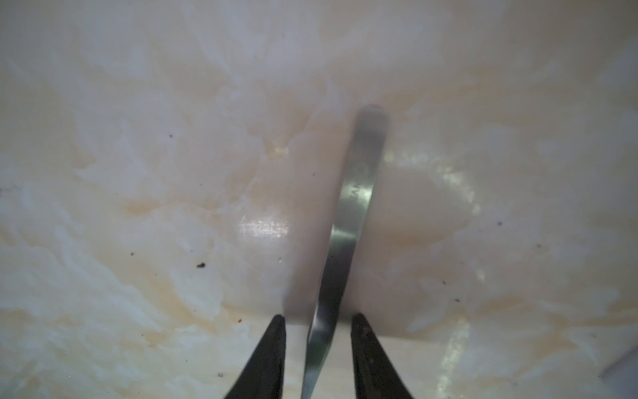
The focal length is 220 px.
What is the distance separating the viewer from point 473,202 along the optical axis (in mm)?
72

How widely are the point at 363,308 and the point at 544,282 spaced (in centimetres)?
6.4

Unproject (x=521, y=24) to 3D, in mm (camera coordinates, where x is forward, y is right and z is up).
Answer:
(55, 51, 41)

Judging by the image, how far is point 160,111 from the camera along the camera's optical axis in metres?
0.076

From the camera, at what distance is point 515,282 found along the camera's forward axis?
3.13 inches

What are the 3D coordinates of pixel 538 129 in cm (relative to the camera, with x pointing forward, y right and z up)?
(6.3, 6.2, 1.9)

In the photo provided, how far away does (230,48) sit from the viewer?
6.6 centimetres

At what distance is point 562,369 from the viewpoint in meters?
0.090

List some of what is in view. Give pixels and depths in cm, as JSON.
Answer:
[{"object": "metal tweezers", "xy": [359, 193], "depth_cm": 7.6}]

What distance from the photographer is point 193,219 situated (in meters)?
0.089

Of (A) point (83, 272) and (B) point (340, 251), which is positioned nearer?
(B) point (340, 251)

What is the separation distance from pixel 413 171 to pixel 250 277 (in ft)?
0.247

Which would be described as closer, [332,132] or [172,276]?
[332,132]

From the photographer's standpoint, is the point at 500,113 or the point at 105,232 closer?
the point at 500,113

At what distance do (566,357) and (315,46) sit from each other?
14.1 centimetres

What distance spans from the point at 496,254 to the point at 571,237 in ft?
0.070

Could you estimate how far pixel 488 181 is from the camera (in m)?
0.069

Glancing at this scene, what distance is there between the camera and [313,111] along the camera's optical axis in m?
0.069
